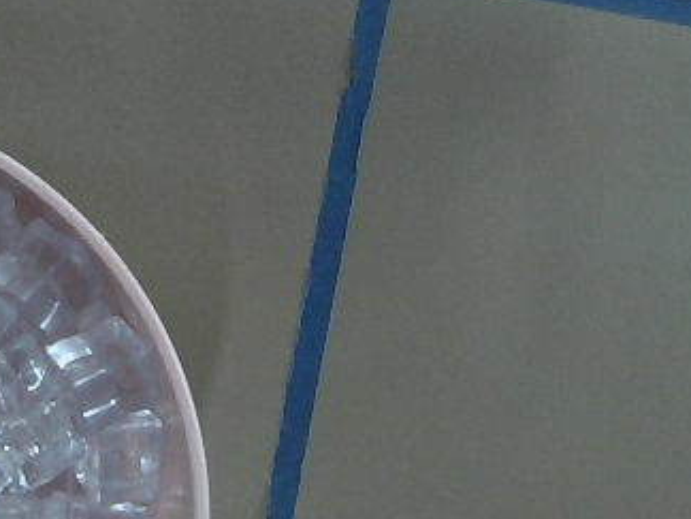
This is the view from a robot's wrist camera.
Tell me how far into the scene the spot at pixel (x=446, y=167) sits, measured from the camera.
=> That's 33.3 cm.
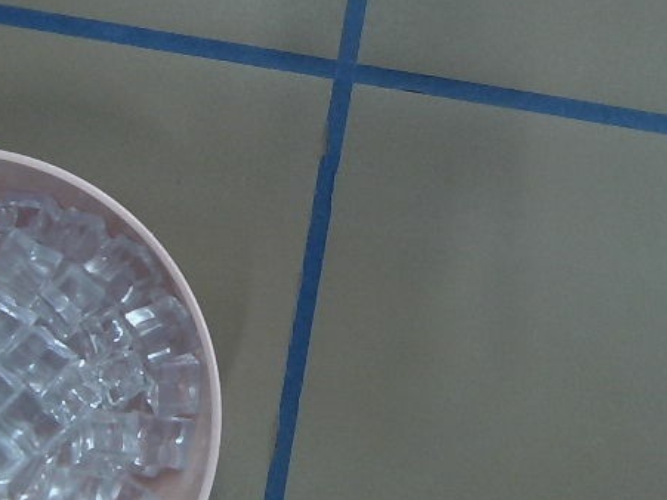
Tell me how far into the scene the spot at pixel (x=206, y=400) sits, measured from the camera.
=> That's 27.9 cm.
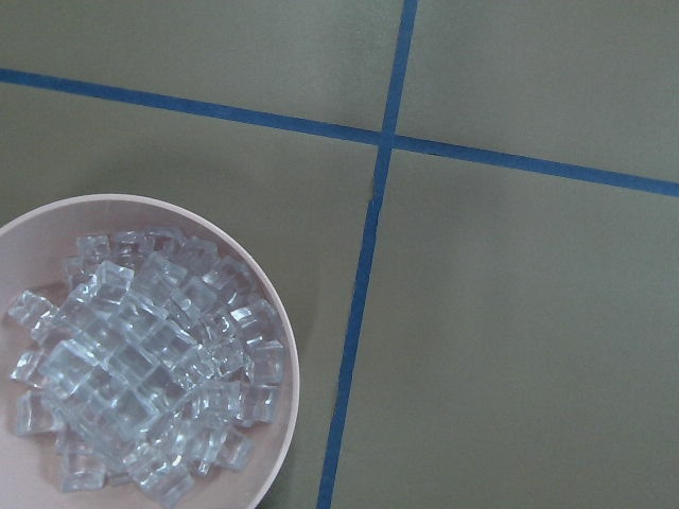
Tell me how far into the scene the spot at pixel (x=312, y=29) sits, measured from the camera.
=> That's 36.0 cm.
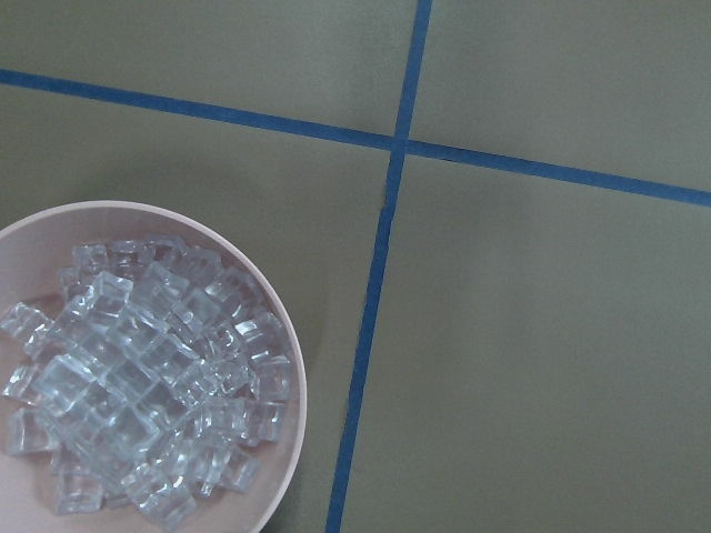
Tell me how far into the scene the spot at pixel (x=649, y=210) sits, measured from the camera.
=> That's 36.0 cm.
